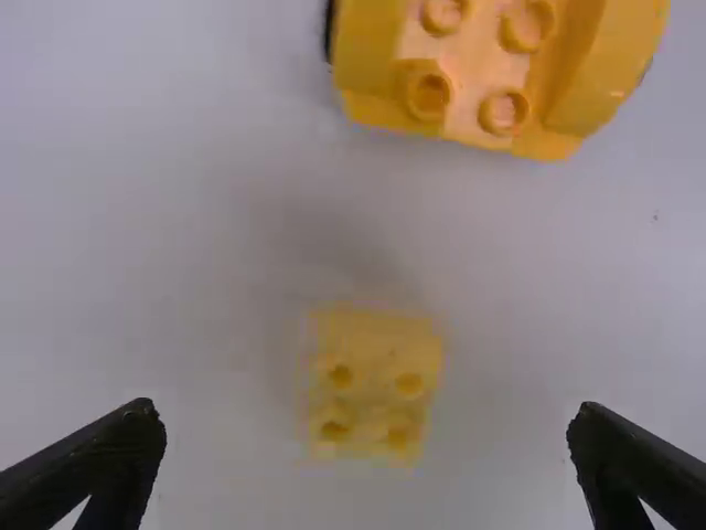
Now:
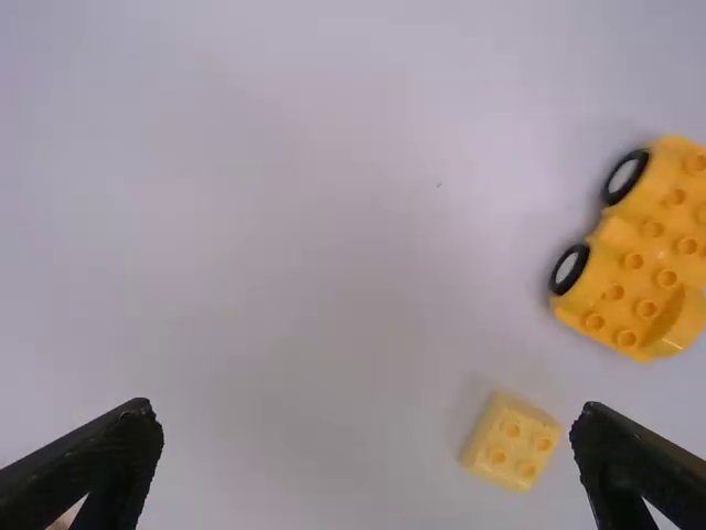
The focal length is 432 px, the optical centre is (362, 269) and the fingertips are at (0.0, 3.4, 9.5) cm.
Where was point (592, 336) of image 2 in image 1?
[435, 129]
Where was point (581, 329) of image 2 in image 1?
[406, 124]
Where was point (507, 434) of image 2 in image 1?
[331, 385]
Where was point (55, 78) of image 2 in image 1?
out of view
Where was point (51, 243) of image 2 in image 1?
out of view
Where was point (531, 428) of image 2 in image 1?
[371, 364]
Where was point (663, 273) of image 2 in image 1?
out of view
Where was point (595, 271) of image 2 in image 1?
out of view
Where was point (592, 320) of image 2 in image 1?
[420, 93]
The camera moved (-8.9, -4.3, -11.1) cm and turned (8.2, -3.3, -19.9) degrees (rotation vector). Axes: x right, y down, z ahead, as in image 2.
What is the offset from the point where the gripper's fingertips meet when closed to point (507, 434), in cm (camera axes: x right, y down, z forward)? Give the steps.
Same point in image 1: (331, 385)
Lens distortion: small
Corrected for the turn = (331, 385) rotated by (-8.2, 3.3, 19.9) degrees = (304, 438)
Parallax in x = 304 - 507 = -203 px
Pixels from centre = 304 - 362 = -58 px
Depth = (focal length × move right - pixels from centre × move ahead) / parallax = (432 × (-8.9) - (-58) × (-11.1)) / (-203) = (-3844.8 - 643.8) / (-203) = -4488.6 / (-203) = 22.1 cm
Right of the camera = (x - centre x) × depth / focal length = (507 - 362) × 22.1 / 432 = 7.4 cm
Down from the camera = (y - centre y) × depth / focal length = (434 - 269) × 22.1 / 432 = 8.4 cm
Offset = (right, down, depth) - fingertips = (7.4, 8.4, 22.1) - (0.0, 3.4, 9.5) = (7.4, 5.0, 12.6) cm
Would closing now pinch that exact spot? no
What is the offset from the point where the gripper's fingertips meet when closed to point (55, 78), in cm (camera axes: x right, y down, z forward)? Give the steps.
Same point in image 1: out of view, so can't triangulate
Depth ≈ 24.2 cm
Right of the camera ≈ -17.4 cm
Down from the camera ≈ -10.8 cm
Offset = (right, down, depth) - fingertips = (-17.4, -10.8, 24.2) - (0.0, 3.4, 9.5) = (-17.4, -14.2, 14.7) cm
Would closing now pinch that exact spot? no
